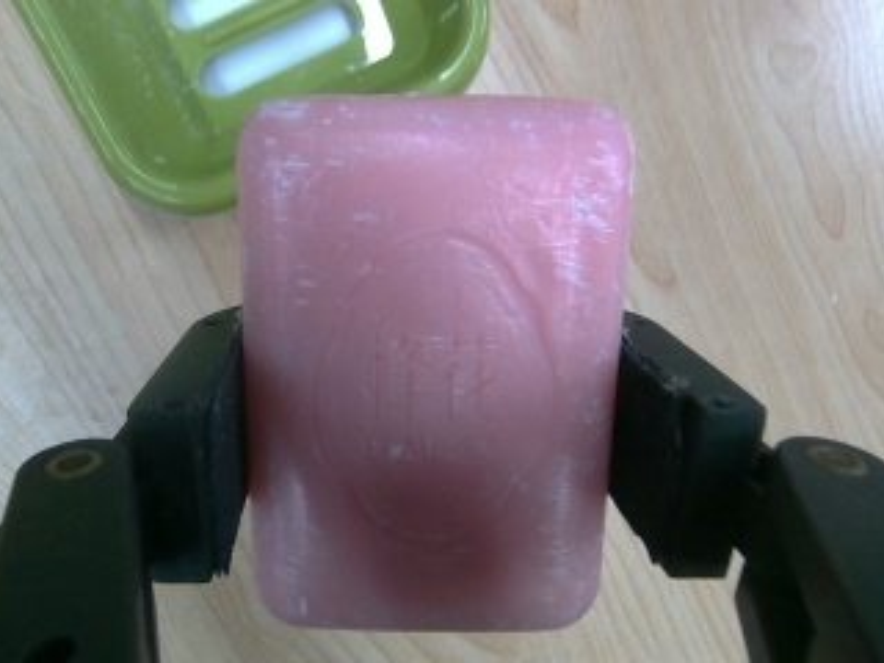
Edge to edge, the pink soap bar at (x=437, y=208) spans 5 cm.
